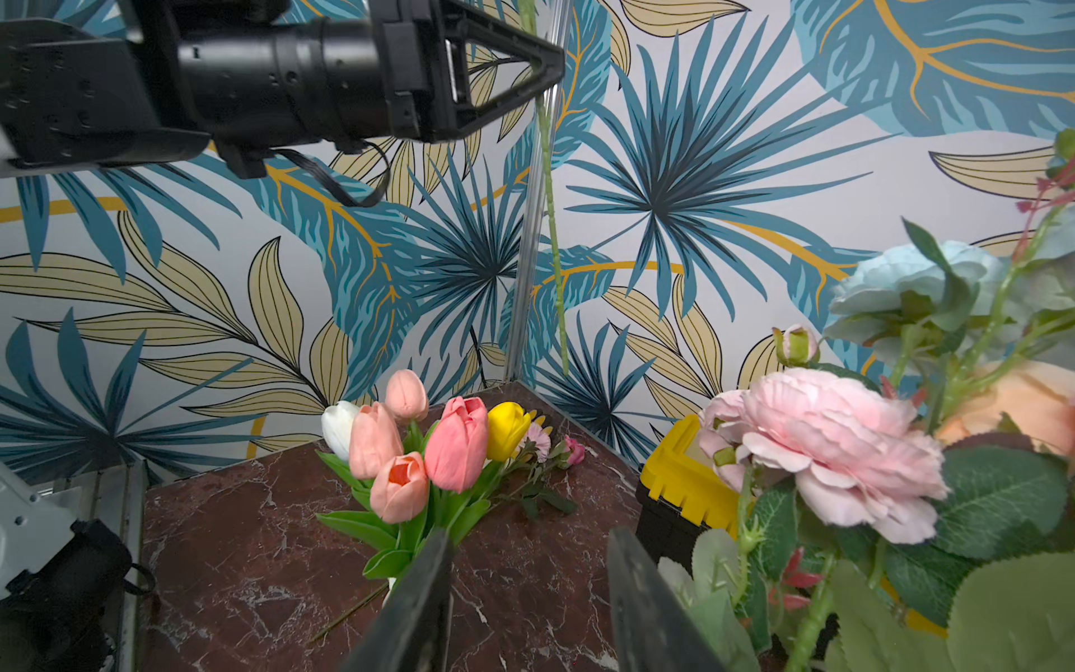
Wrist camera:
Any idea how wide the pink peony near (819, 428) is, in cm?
5.2
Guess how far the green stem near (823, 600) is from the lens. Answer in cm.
17.2
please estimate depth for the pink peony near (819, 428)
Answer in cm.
15.1
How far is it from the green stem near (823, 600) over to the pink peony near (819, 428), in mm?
83
